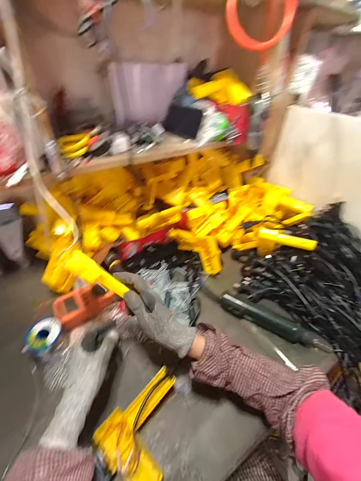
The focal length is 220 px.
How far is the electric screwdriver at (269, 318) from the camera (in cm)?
50.6
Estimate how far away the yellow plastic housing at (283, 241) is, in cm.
62.0
